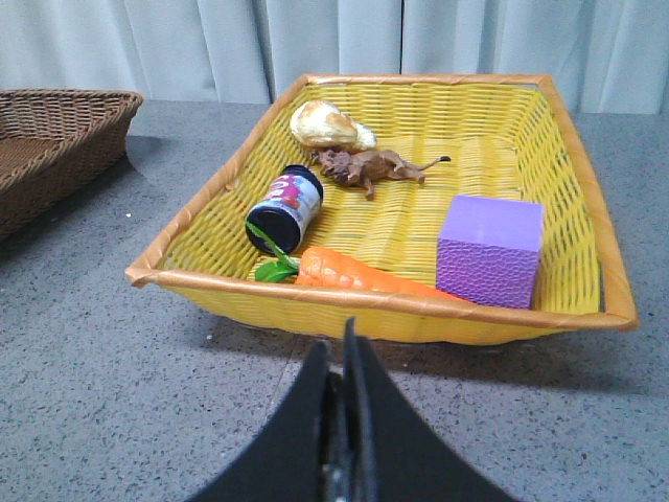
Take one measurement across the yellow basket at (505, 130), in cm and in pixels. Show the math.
Real size ≈ 29.5 cm
Opposite edges: (182, 210), (606, 210)
Apparent size = 606 - 182 = 424 px
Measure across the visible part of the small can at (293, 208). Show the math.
Real size ≈ 4.3 cm
Opposite edges: (269, 189), (310, 221)
Apparent size = √((310 - 269)² + (221 - 189)²) = 52 px
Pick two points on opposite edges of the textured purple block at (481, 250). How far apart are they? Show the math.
Real size ≈ 5.8 cm
Opposite edges: (438, 246), (537, 256)
Apparent size = √((537 - 438)² + (256 - 246)²) = 100 px
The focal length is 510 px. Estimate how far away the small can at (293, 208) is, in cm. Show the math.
Distance from the camera = focal length × real size / apparent size = 510 × 4.3 / 52 = 42.2 cm
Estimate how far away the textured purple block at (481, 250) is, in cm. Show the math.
Distance from the camera = focal length × real size / apparent size = 510 × 5.8 / 100 = 29.6 cm
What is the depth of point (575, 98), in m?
0.690
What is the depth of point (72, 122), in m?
0.647
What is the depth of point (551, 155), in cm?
45.0
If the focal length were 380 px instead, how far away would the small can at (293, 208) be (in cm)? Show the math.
Distance from the camera = focal length × real size / apparent size = 380 × 4.3 / 52 = 31.4 cm
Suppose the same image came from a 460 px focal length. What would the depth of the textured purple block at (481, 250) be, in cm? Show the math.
Distance from the camera = focal length × real size / apparent size = 460 × 5.8 / 100 = 26.7 cm
